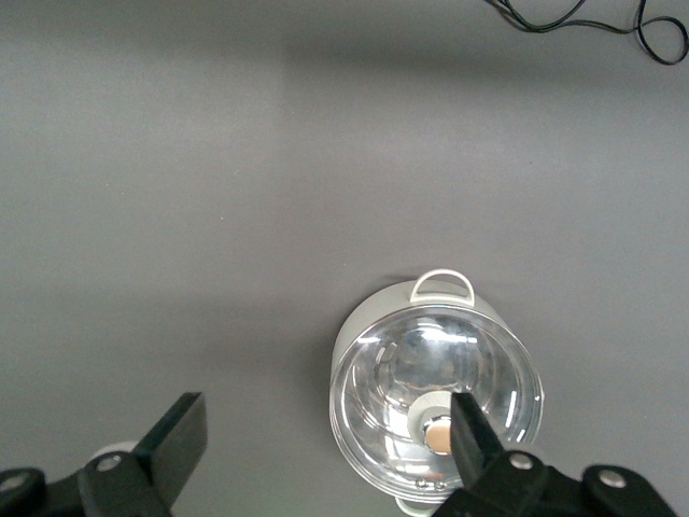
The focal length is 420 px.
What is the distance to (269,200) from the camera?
22.37 inches

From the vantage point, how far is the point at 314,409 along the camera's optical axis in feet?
2.015

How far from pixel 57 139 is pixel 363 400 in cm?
54.4

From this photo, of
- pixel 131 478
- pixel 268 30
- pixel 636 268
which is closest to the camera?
pixel 131 478

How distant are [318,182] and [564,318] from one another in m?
0.394

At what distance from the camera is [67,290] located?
0.593 metres

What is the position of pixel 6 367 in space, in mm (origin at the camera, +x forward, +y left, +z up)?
(611, 504, -159)

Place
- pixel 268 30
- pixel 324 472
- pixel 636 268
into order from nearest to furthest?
pixel 268 30
pixel 636 268
pixel 324 472

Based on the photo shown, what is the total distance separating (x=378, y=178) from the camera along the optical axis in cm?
56.1

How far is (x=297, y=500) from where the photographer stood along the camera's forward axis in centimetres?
63.9

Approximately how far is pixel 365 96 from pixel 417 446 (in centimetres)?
44.7

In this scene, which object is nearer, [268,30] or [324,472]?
[268,30]

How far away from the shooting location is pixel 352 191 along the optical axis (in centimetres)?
56.4

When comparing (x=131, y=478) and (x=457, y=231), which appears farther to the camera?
(x=457, y=231)

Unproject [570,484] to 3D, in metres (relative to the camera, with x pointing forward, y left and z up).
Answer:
(0.104, -0.056, -0.056)

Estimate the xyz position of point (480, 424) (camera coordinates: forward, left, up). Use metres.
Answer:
(0.125, -0.040, -0.050)

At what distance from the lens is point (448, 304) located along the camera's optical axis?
1.507 feet

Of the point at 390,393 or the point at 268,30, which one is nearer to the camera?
the point at 268,30

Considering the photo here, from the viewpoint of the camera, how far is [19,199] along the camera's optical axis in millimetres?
574

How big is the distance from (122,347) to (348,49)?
524 mm

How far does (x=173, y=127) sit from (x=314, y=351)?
0.364 m

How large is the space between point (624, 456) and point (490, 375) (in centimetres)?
27.2

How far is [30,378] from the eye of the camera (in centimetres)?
61.4
